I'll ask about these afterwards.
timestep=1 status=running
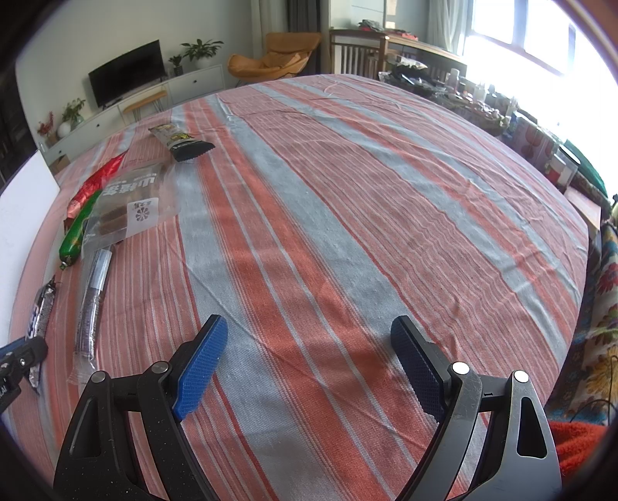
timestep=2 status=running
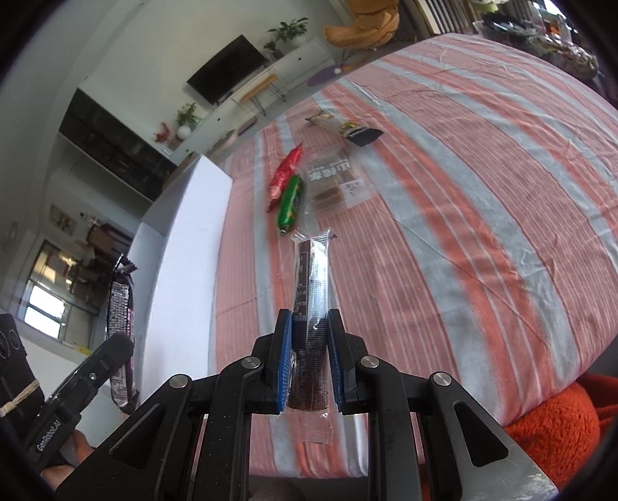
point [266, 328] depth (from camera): 26.3cm
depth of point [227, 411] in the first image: 9.1cm
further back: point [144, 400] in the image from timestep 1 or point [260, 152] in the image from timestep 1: point [260, 152] in the image from timestep 1
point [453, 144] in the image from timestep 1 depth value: 25.6cm
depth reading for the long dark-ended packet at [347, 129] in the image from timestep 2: 32.0cm
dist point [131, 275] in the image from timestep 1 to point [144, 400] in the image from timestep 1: 12.1cm
